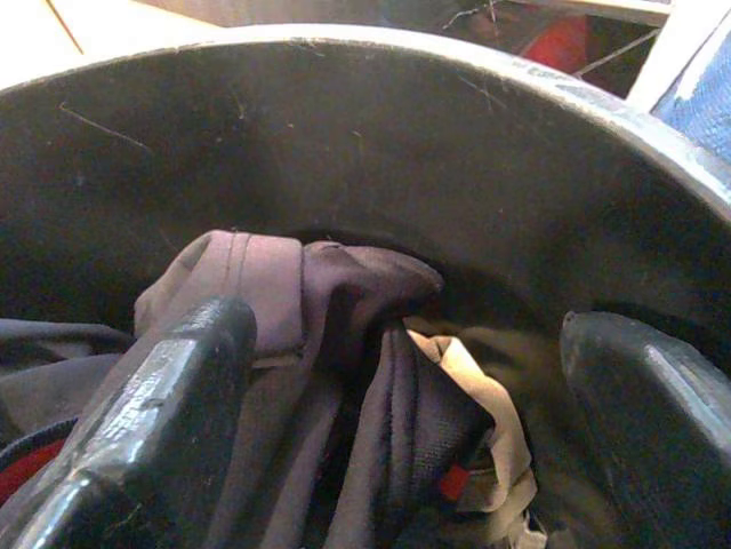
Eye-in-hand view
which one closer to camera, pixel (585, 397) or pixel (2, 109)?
Pixel (585, 397)

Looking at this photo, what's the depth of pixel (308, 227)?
About 206 millimetres

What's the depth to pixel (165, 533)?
About 61 millimetres

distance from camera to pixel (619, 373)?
About 82 millimetres

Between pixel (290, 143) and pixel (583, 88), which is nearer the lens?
Pixel (583, 88)

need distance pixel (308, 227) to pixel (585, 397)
About 140 millimetres

